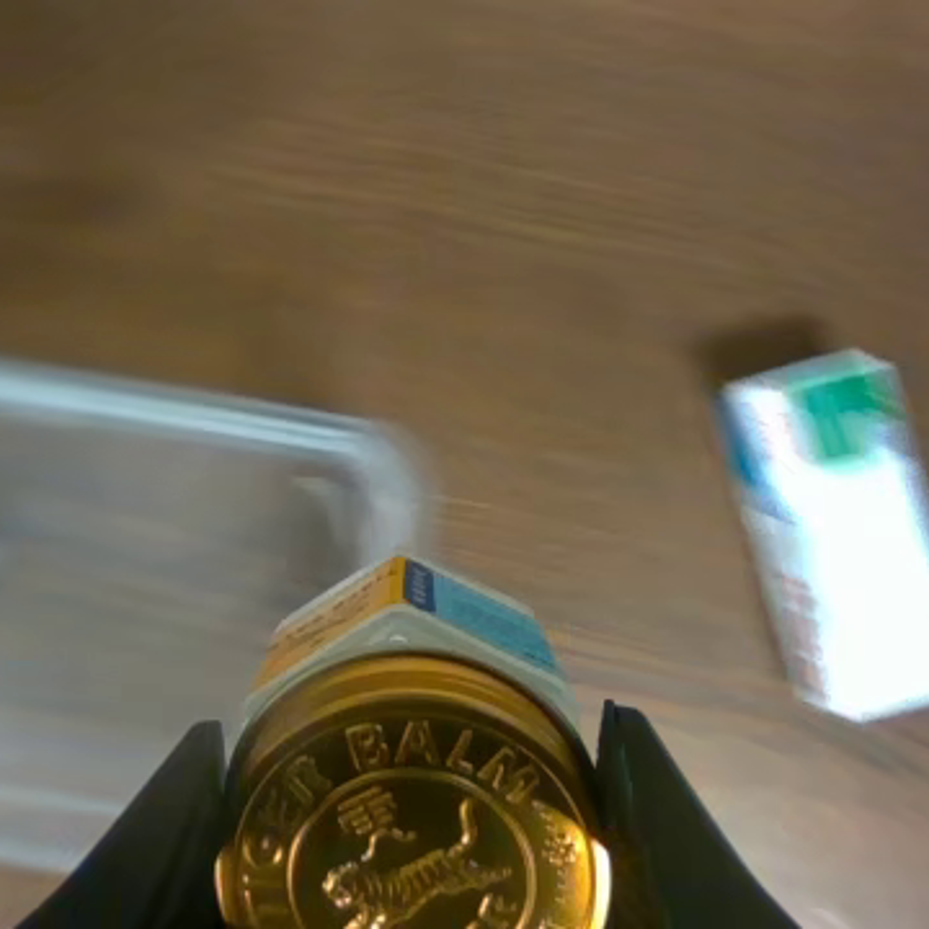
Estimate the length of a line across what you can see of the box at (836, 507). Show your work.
Real size ≈ 12.6 cm
Edge pixels: (793, 366), (899, 711)
Apparent size = √((899 − 793)² + (711 − 366)²) = 361 px
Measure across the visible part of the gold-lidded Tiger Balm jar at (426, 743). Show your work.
Real size ≈ 3.3 cm
Edge pixels: (238, 743), (579, 743)
Apparent size = 579 − 238 = 341 px
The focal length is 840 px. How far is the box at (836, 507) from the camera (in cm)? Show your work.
Depth = focal length × real size / apparent size = 840 × 12.6 / 361 = 29.3 cm
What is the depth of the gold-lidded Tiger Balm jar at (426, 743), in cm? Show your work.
Depth = focal length × real size / apparent size = 840 × 3.3 / 341 = 8.1 cm
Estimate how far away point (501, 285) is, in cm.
33.1
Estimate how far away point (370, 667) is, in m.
0.08
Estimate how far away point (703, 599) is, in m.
0.32
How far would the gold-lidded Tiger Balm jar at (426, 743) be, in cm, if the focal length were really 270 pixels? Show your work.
Depth = focal length × real size / apparent size = 270 × 3.3 / 341 = 2.6 cm
